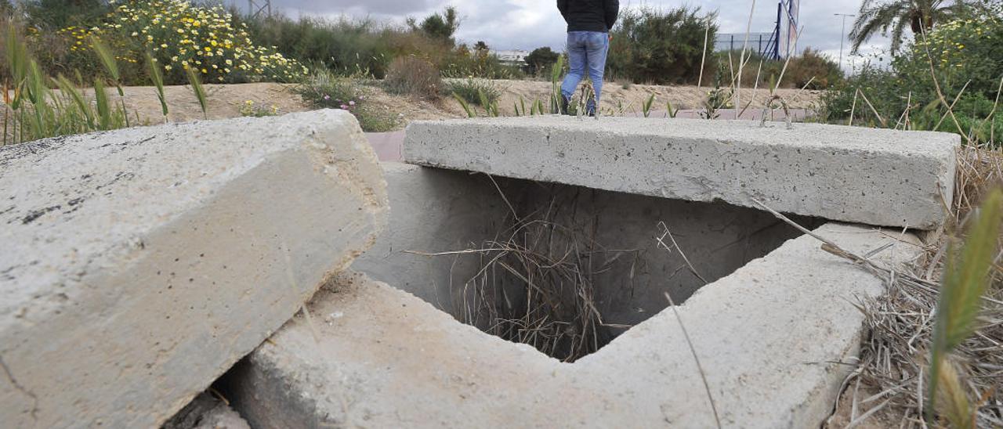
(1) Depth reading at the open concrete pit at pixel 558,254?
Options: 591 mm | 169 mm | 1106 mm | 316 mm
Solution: 1106 mm
